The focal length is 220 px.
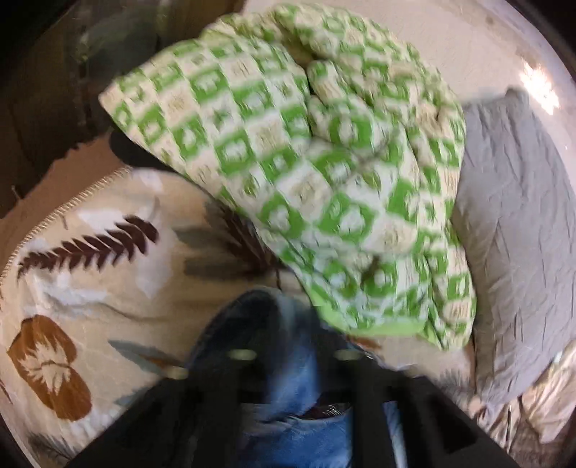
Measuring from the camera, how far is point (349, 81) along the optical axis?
207 mm

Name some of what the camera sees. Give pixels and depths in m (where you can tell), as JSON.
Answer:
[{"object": "green checked quilt", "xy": [306, 162], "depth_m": 0.191}, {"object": "grey pillow", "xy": [522, 234]}]

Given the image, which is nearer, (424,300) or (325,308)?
(325,308)

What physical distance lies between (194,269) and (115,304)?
0.091m

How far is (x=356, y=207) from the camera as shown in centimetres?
17.9

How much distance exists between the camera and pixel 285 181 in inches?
7.55

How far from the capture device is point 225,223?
0.232 m

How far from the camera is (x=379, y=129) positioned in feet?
0.607

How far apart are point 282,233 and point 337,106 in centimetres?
15.3

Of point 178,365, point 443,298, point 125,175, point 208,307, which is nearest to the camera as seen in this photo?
point 178,365

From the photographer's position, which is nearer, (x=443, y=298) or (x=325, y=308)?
(x=325, y=308)

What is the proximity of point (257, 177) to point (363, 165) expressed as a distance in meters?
0.098

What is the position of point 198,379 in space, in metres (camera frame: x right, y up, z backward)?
(-0.033, -0.045, -0.064)

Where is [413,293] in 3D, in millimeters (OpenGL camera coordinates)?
(149, -49, -239)

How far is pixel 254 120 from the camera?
0.622 feet

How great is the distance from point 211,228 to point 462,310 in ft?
1.173

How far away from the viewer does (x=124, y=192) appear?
0.207m

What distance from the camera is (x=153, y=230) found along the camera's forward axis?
8.05 inches
